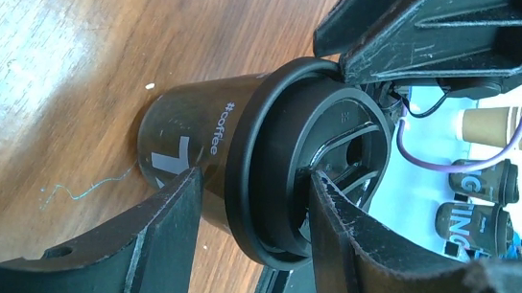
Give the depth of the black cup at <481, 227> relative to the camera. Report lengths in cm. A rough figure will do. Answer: 59 cm
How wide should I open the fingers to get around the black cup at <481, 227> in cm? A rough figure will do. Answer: 7 cm
